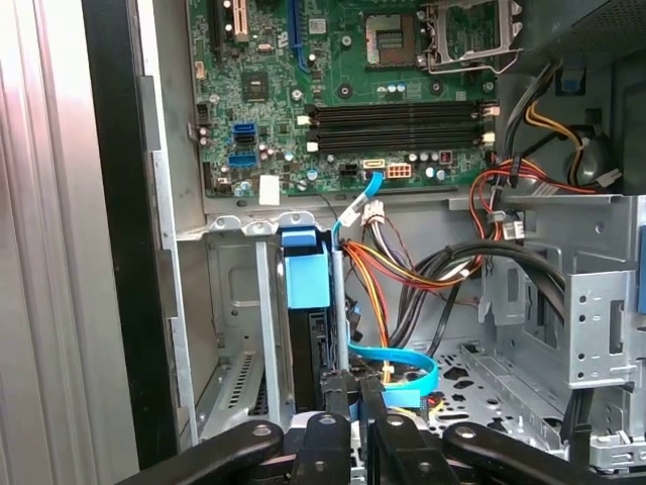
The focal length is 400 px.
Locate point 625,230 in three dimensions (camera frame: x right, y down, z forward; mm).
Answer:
(157, -9, 205)

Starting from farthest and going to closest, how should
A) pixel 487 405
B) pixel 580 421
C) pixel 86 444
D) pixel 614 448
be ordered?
pixel 86 444 → pixel 487 405 → pixel 580 421 → pixel 614 448

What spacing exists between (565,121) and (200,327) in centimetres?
35.0

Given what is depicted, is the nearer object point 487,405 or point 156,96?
point 156,96

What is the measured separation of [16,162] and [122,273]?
0.245 m

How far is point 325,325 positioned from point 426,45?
24.7cm

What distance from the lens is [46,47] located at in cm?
32.3

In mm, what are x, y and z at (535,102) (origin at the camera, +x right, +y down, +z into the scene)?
(170, -115, 316)

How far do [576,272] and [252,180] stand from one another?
0.240 meters

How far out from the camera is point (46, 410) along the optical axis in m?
0.360

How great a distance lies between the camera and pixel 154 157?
17.7 centimetres

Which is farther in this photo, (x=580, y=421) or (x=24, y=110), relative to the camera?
(x=24, y=110)

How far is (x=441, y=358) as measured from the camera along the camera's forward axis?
35.3cm

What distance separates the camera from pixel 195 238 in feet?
0.635

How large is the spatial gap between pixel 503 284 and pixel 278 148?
20.7cm

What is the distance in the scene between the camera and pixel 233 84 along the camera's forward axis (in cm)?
31.9

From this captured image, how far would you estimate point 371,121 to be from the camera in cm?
32.2

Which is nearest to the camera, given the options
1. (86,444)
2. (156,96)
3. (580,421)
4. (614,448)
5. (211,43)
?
(156,96)

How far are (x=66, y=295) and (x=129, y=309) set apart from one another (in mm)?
221

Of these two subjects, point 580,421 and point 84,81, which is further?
point 84,81

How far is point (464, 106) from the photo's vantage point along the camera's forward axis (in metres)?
0.324

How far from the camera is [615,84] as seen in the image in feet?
1.117

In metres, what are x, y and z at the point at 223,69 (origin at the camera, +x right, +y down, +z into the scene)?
(-0.079, -0.141, 0.315)
